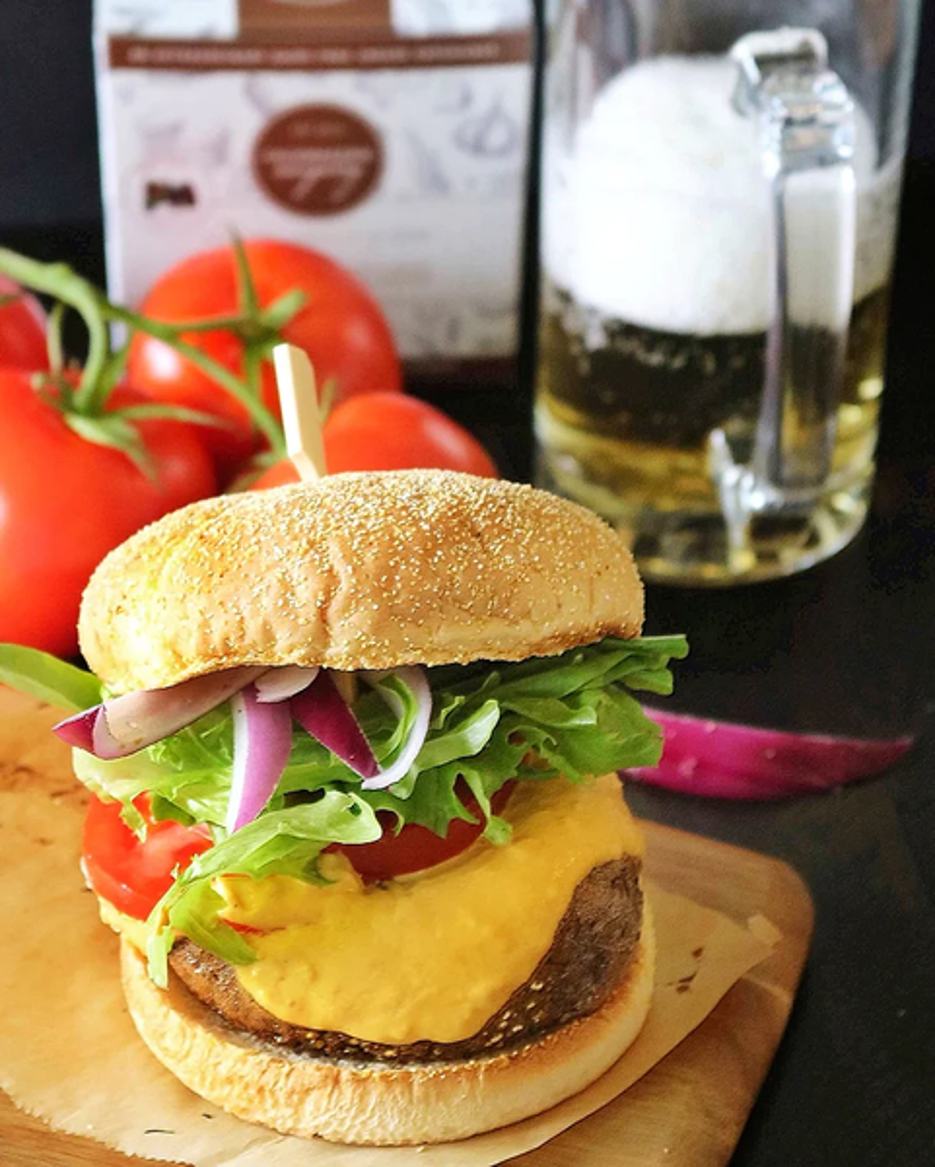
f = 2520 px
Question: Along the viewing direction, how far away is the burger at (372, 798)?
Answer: Around 47.8 cm

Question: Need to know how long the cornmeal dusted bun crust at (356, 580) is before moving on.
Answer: Around 10.3 cm

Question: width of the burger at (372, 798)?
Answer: Around 11.1 cm

